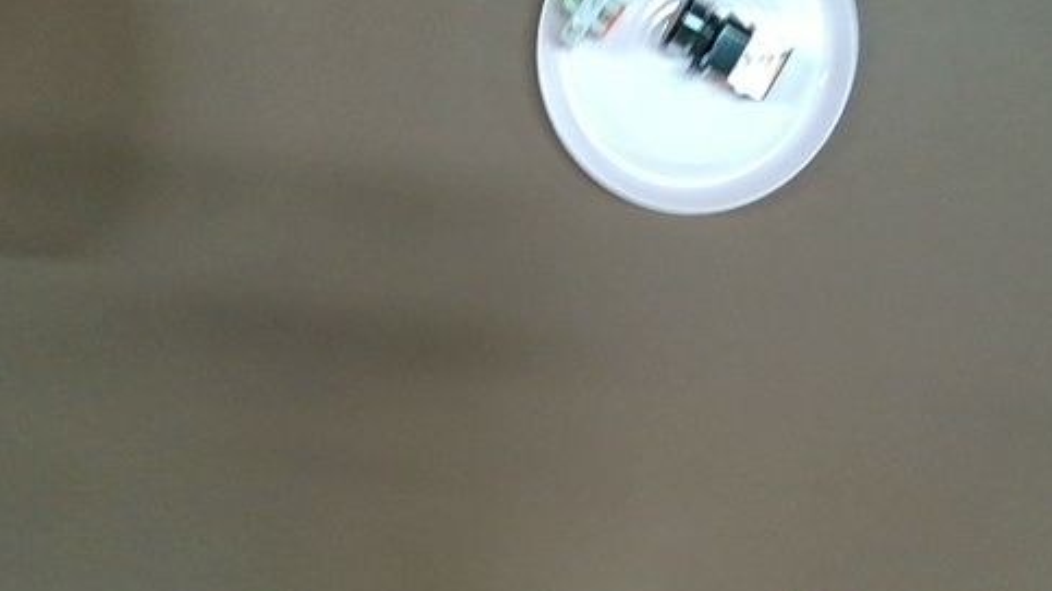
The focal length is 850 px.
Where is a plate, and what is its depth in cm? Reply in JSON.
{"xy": [702, 153], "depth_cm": 51.4}
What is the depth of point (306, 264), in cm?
52.9
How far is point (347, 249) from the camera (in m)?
0.53
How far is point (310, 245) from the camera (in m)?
0.53
